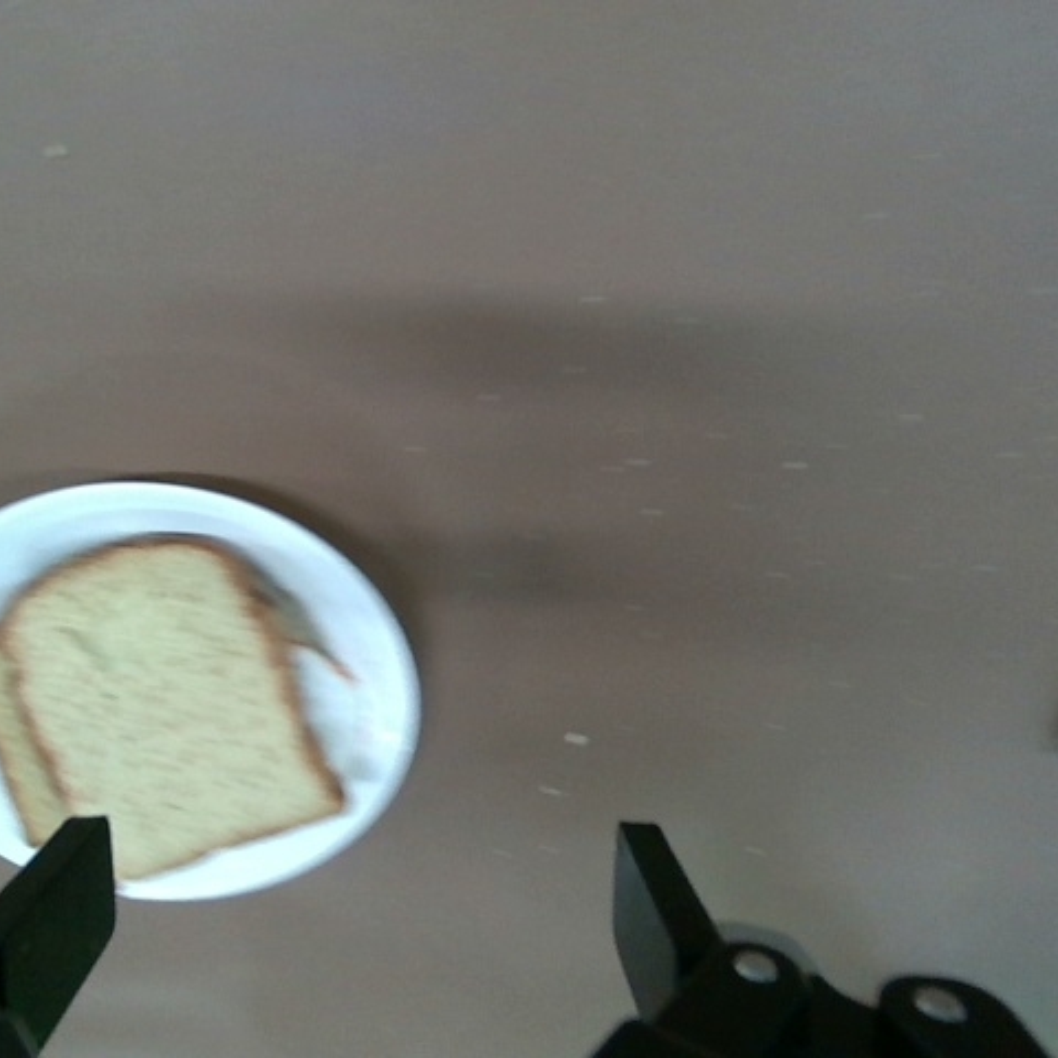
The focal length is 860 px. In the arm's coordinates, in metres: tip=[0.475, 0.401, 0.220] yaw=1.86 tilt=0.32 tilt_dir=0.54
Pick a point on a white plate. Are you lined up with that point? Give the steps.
White plate: at (375, 713)
Spot straight below the gripper: (354, 458)
Gap right in the picture: about 0.005 m
Gap up in the picture: about -0.114 m
Picture right, in the arm's axes = (cos(yaw), sin(yaw)) = (cos(1.86), sin(1.86)) = (-0.285, 0.958)
Picture up, in the arm's axes = (-sin(yaw), cos(yaw)) = (-0.958, -0.285)
Move = gap right * picture right + gap up * picture up = 0.005 * (-0.285, 0.958) + (-0.114) * (-0.958, -0.285) = (0.108, 0.037) m
Target = tip + move = (0.475, 0.401) + (0.108, 0.037) = (0.583, 0.438) m
Distance to move = sqrt(0.108^2 + 0.037^2) = 0.114 m
Lined up (within 0.02 m)? 0.114 >= 0.02, so no
